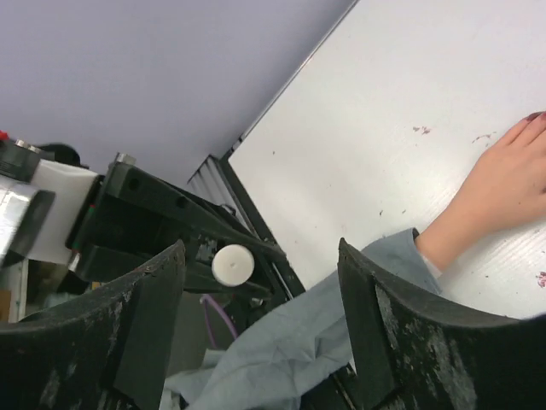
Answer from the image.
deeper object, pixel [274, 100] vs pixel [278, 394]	pixel [274, 100]
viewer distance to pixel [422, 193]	440 mm
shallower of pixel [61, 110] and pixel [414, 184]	pixel [414, 184]
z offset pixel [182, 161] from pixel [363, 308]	670 mm
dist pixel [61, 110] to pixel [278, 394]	585 mm
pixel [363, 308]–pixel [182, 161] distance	724 mm
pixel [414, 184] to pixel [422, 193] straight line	17 mm
